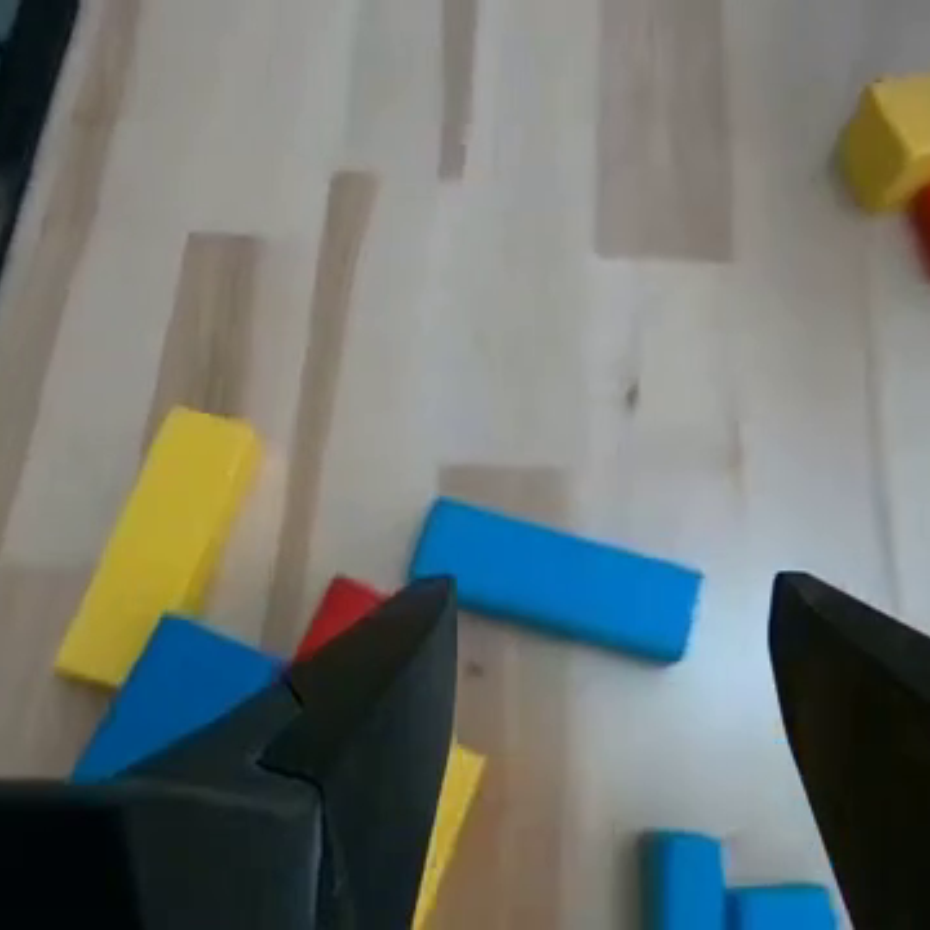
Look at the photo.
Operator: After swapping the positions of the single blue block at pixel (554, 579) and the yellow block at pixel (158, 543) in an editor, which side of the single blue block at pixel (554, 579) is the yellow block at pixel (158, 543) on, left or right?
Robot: Right
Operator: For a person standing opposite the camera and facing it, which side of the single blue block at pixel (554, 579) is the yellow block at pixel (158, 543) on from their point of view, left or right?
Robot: Right
